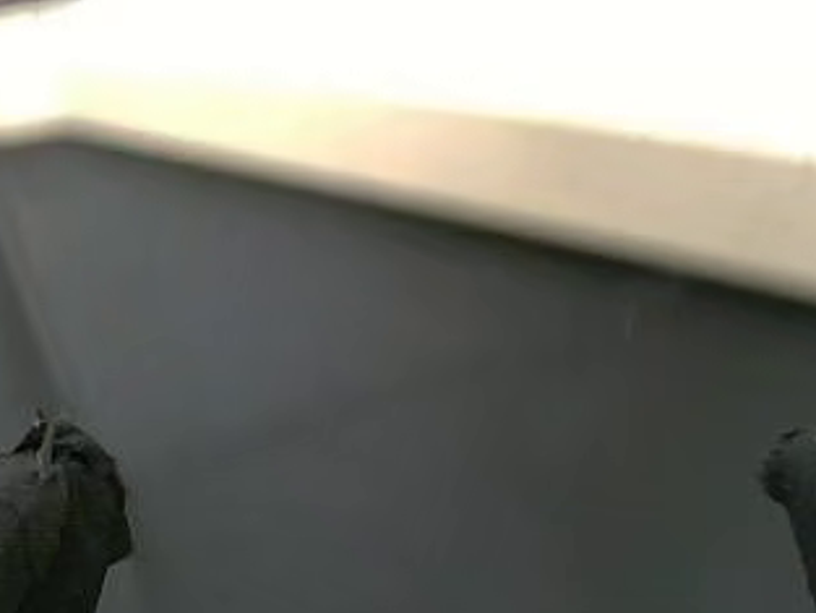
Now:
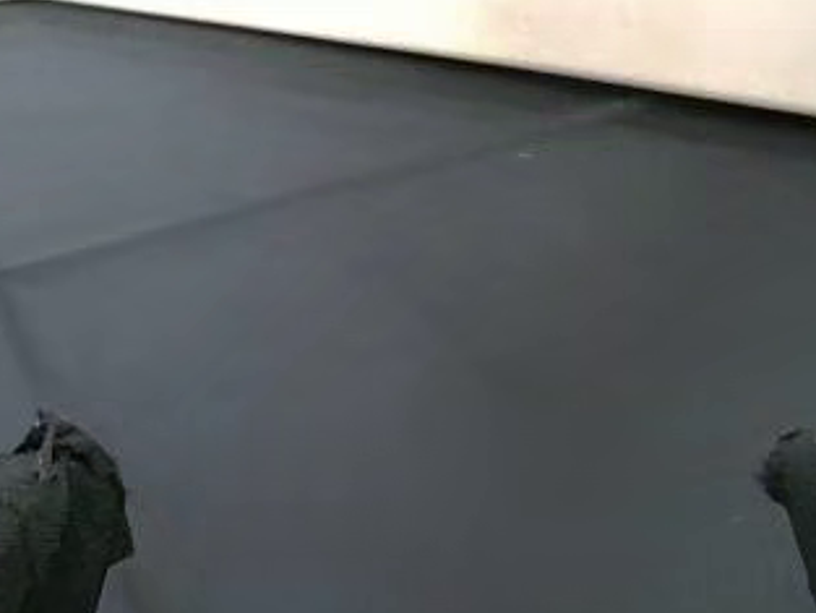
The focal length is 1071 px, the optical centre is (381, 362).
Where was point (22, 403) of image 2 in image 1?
hidden
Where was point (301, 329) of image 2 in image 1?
[378, 505]
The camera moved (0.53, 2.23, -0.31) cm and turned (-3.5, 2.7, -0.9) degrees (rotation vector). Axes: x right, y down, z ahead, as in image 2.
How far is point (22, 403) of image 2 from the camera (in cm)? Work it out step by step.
In image 1: hidden, so can't triangulate
Depth ≈ 20.8 cm
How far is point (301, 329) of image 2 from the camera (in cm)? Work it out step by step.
In image 1: (378, 505)
Lens distortion: small
Corrected for the turn = (378, 505) rotated by (3.5, -2.7, 0.9) degrees = (326, 439)
Parallax in y = 439 - 329 = 110 px
Pixels from centre = 439 - 362 = 77 px
Depth = (focal length · move down - pixels from centre · move ahead) / parallax = (1071 · 2.23 - 77 · (-0.31)) / 110 = (2388.33 - (-23.87)) / 110 = 2412.2 / 110 = 21.9 cm
